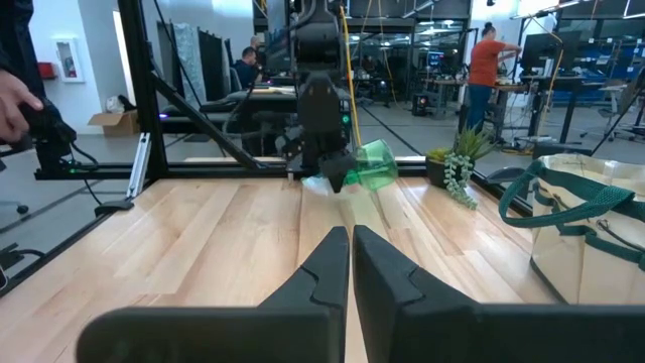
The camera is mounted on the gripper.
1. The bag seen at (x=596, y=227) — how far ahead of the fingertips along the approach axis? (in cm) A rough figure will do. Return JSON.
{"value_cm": 16}
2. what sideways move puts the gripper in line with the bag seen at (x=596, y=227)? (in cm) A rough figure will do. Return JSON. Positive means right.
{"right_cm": 23}
